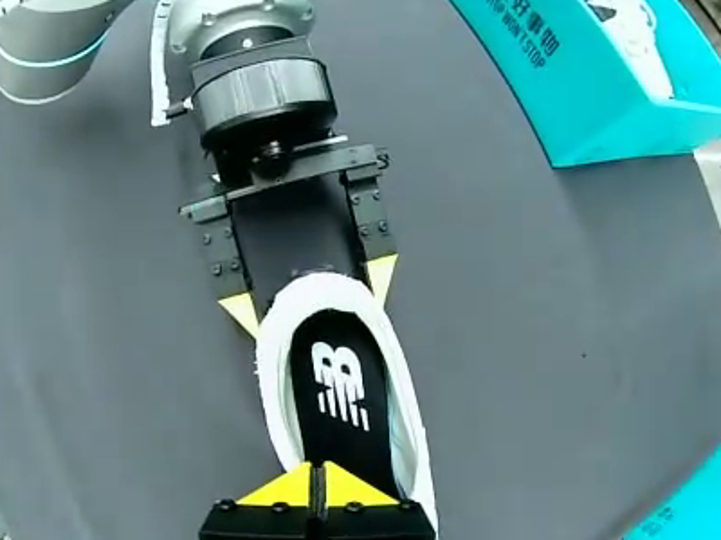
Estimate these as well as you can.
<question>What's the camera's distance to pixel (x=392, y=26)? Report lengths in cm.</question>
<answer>Around 33.4 cm</answer>
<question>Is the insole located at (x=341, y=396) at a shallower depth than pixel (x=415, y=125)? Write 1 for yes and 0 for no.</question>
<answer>1</answer>
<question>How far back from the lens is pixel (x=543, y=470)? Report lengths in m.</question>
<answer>Around 0.271 m</answer>
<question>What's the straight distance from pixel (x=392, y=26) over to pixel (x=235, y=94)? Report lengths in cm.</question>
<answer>Around 27.5 cm</answer>
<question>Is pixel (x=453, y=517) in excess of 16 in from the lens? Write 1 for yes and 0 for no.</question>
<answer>0</answer>
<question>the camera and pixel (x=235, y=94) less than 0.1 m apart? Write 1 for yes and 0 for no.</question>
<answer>0</answer>
